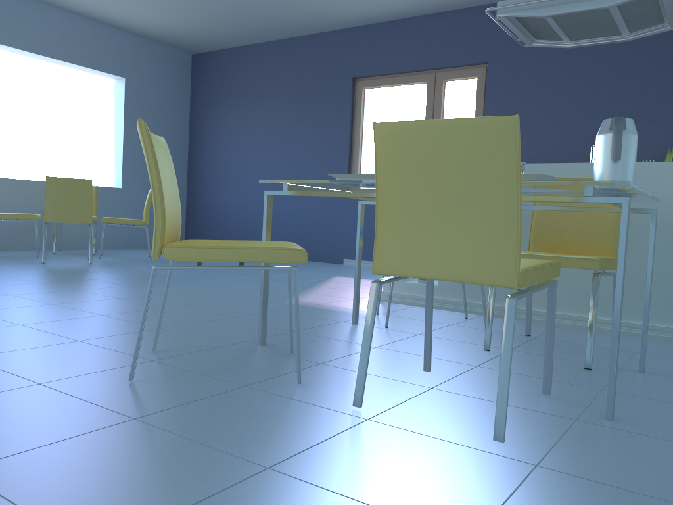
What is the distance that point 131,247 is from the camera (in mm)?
6944

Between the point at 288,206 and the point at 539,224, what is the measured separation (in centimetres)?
444

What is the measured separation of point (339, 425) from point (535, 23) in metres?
2.69

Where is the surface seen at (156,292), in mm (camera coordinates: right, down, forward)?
(-1033, 228, 3336)

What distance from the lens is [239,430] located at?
125 cm

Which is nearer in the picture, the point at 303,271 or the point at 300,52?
the point at 303,271

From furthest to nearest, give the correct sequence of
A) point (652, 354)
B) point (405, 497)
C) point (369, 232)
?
point (369, 232) → point (652, 354) → point (405, 497)

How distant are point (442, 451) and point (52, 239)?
5.92 metres

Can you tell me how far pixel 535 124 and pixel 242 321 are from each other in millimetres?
3611

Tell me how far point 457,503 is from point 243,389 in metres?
0.73

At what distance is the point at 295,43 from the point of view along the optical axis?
21.5 ft

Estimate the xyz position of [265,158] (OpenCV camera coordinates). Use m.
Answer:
(-0.83, -1.10, 6.82)

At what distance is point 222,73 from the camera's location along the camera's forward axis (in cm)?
719

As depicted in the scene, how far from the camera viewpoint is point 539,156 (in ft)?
16.6

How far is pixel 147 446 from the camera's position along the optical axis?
1139 mm

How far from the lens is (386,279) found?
4.93 feet

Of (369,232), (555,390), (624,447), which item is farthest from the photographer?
(369,232)

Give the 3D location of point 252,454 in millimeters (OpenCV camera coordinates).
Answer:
(-163, 391, 1127)

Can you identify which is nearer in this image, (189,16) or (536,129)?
(536,129)

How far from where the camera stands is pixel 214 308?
2.88 metres

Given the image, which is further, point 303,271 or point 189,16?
point 189,16

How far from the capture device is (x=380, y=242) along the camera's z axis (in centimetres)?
144

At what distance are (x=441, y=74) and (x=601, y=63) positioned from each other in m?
1.43
